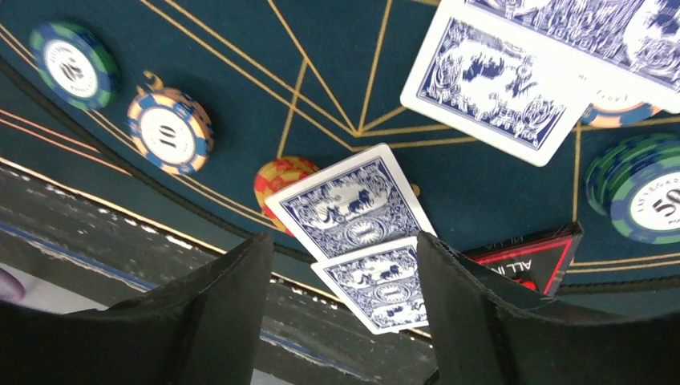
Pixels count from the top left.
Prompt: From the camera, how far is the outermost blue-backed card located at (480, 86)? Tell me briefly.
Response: It's 13.3 cm away.

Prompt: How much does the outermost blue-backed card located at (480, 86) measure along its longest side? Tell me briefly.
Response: Estimated 6.3 cm.

